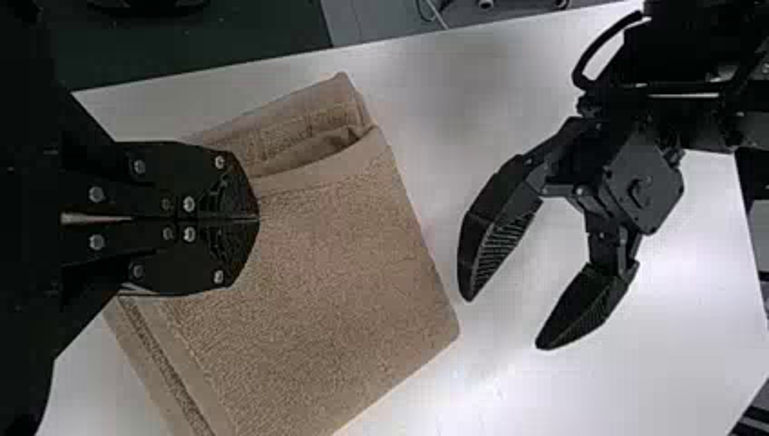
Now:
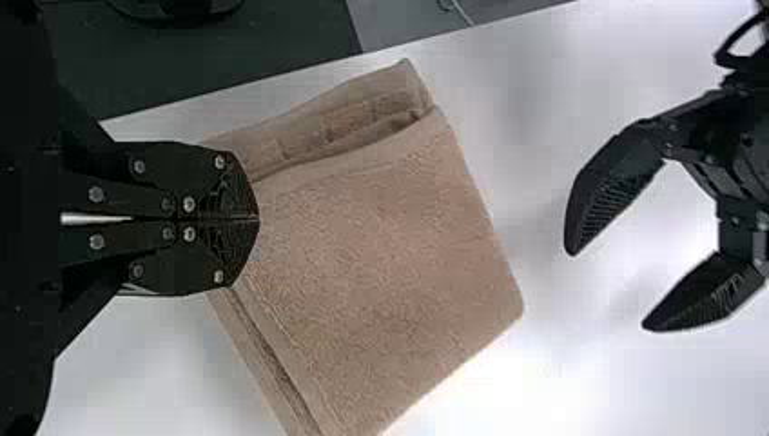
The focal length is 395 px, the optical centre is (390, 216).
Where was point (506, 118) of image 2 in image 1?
[454, 131]
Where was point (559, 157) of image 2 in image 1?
hidden
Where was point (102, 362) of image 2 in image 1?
out of view
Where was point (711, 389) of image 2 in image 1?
[656, 413]
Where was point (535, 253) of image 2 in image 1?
hidden
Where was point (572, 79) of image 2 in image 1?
[525, 95]
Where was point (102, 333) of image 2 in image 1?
out of view
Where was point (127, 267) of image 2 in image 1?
on the gripper
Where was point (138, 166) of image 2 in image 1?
on the gripper
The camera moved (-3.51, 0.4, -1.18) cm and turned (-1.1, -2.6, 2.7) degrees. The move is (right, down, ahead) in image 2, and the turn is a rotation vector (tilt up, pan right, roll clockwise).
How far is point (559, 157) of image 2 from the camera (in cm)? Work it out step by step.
In image 1: hidden, so can't triangulate
Estimated depth ≈ 36.4 cm
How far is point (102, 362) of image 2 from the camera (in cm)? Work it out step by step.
In image 1: out of view, so can't triangulate
Estimated depth ≈ 20.2 cm
